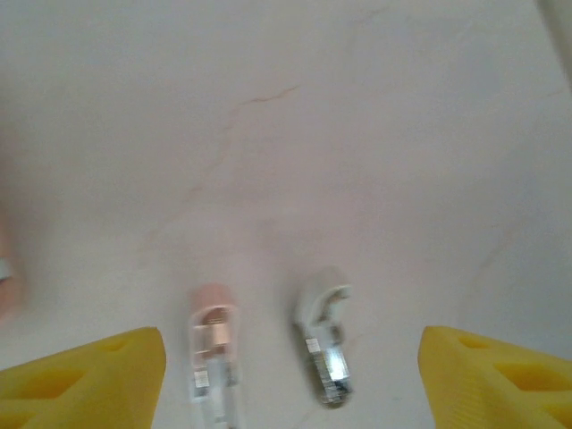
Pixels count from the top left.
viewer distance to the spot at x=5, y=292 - 20 cm
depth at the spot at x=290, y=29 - 33 cm
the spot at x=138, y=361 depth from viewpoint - 8 cm
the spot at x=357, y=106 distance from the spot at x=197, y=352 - 25 cm
